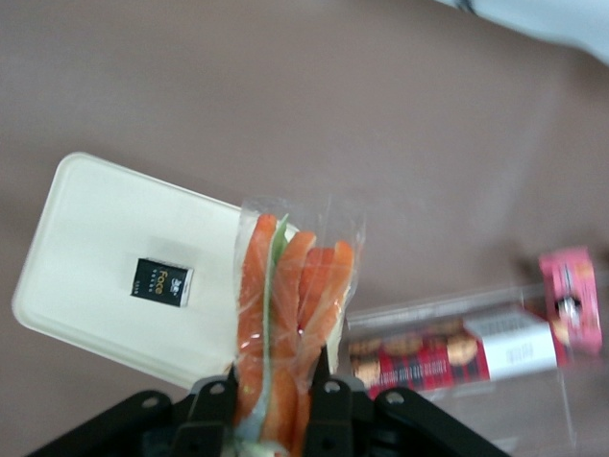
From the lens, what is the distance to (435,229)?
514mm

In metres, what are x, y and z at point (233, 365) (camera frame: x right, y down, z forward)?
(-0.024, 0.046, 0.125)

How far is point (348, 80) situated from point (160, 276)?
38.0cm

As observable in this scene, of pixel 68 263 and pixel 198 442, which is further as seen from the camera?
pixel 68 263

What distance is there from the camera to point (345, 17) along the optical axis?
1.718 feet

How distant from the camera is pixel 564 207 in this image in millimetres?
502

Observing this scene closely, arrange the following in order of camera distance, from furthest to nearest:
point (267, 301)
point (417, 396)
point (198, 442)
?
1. point (267, 301)
2. point (417, 396)
3. point (198, 442)

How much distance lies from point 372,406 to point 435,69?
0.519 m

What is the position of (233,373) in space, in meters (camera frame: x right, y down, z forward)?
(-0.023, 0.047, 0.120)

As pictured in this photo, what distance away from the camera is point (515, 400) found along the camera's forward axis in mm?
502

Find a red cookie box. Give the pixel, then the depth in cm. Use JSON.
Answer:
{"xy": [449, 348], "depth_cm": 40.6}

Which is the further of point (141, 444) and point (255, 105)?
point (255, 105)

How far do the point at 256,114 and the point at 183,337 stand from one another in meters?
0.338

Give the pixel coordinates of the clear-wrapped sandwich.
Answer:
(286, 305)

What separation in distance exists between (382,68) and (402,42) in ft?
0.152

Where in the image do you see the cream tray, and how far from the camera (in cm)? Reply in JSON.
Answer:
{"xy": [95, 248], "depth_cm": 54.5}

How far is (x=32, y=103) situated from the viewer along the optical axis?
1.817 feet

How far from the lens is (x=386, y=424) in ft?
0.322

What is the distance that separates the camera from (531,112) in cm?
50.6

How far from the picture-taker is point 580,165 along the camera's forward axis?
501 mm

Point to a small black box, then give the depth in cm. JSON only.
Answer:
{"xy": [161, 282], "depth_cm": 50.9}
